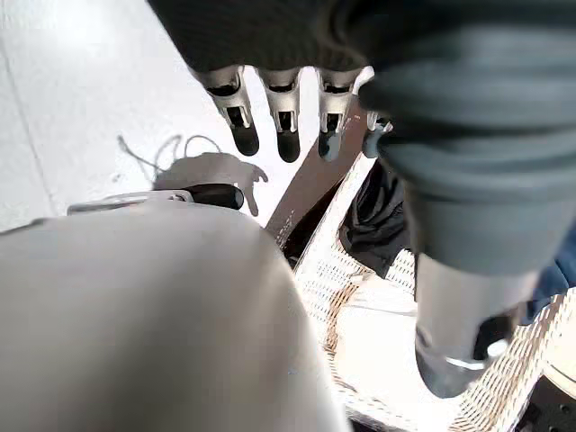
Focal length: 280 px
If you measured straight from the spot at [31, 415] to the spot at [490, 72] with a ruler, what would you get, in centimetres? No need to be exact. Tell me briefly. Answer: The distance from the spot at [31, 415] to the spot at [490, 72] is 15 centimetres.
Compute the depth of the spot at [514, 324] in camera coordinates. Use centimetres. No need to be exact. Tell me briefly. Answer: From where the picture was taken, the spot at [514, 324] is about 8 centimetres away.
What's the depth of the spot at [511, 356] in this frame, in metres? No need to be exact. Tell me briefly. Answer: The camera is separated from the spot at [511, 356] by 0.39 metres.
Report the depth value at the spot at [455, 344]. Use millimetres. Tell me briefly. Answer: The distance between the lens and the spot at [455, 344] is 92 millimetres.
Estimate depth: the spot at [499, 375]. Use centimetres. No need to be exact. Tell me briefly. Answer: The spot at [499, 375] has a depth from the camera of 39 centimetres.
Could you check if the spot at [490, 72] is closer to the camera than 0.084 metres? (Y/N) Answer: Y
